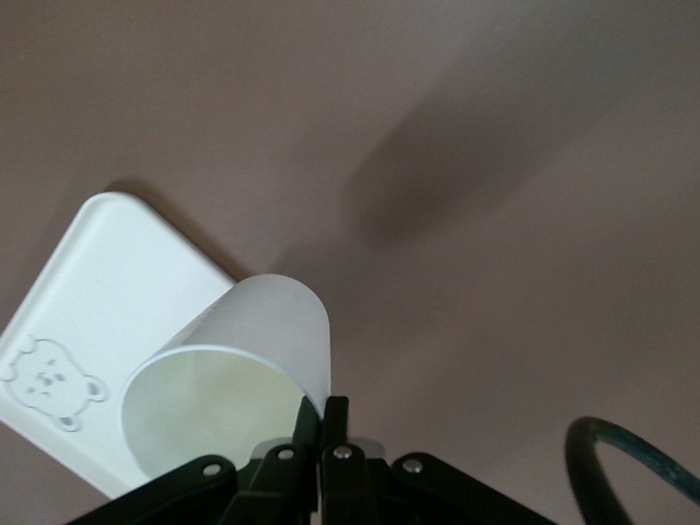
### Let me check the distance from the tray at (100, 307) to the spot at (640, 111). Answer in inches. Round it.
16 in

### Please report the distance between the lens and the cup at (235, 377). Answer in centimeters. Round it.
20 cm

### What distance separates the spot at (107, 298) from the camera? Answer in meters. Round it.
0.34 m

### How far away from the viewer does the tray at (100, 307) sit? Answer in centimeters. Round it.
35 cm

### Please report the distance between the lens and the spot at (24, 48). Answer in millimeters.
278 mm

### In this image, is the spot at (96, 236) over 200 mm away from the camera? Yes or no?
yes

